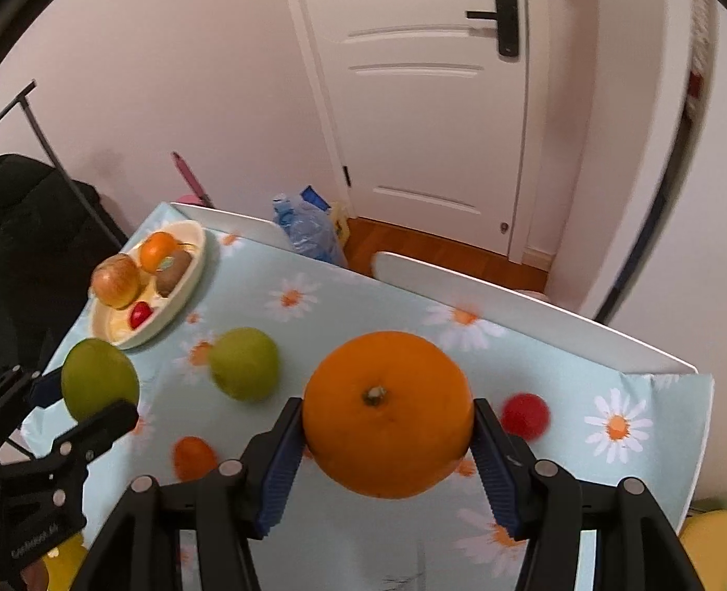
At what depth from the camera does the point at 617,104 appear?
0.226 m

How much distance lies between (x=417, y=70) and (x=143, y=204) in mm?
933

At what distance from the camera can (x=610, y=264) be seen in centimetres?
20.4

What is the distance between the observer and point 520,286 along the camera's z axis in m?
1.145

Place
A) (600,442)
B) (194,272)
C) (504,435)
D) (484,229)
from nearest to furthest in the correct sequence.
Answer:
1. (504,435)
2. (600,442)
3. (194,272)
4. (484,229)

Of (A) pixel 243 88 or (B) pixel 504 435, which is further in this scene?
(A) pixel 243 88

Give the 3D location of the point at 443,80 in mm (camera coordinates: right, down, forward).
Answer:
(238, -697, 837)

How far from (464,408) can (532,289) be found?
1.206m

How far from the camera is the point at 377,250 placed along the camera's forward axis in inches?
55.87

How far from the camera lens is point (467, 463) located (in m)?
0.170

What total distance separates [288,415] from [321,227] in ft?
3.058

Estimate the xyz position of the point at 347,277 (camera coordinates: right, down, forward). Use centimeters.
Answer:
(-1.4, -1.6, 28.5)

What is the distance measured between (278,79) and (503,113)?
31.03 inches

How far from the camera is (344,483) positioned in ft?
0.306

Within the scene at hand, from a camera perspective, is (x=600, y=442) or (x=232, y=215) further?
(x=232, y=215)

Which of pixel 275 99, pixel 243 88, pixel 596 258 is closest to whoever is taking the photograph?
pixel 596 258

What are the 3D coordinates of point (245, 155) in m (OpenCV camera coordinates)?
(-0.416, -0.494, 0.997)

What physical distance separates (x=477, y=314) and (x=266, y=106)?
111.1 cm

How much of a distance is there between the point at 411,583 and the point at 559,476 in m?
0.137

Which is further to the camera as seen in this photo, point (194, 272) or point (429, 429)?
point (194, 272)

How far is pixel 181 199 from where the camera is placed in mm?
615

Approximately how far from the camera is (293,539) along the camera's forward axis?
157mm

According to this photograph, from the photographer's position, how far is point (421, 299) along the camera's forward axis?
252 mm
